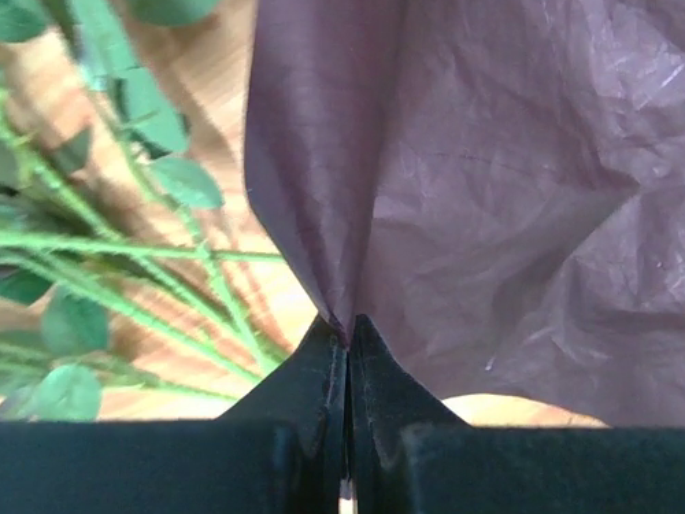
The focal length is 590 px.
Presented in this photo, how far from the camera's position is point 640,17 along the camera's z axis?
224 millimetres

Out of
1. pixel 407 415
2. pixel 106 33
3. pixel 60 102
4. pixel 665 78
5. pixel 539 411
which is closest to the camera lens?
pixel 407 415

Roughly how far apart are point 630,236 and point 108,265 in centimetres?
24.0

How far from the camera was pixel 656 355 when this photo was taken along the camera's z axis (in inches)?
10.65

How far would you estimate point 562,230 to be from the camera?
0.832 ft

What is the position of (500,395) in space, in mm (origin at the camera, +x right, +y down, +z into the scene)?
(79, 69, 296)

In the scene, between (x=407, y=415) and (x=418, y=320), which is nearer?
(x=407, y=415)

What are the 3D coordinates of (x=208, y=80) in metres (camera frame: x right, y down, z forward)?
(-0.058, -0.077, 0.257)

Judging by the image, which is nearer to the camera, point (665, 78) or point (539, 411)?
point (665, 78)

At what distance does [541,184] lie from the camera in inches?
9.75

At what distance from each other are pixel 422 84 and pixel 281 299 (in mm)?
128

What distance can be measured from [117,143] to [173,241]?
5.5 cm

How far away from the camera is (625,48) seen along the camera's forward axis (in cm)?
22.9

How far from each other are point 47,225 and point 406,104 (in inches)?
6.75

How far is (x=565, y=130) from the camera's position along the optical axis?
0.242 meters

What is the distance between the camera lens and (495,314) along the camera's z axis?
270mm

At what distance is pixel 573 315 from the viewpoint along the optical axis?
0.884 feet

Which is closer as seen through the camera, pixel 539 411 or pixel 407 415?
pixel 407 415

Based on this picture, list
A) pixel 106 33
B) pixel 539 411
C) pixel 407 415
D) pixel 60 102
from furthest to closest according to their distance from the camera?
pixel 539 411 > pixel 60 102 > pixel 106 33 > pixel 407 415

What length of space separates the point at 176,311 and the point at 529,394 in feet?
0.601

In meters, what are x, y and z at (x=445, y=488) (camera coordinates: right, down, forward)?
(0.006, 0.013, 0.032)

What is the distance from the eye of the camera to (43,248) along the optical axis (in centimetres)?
27.7

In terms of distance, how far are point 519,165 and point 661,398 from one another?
0.443ft
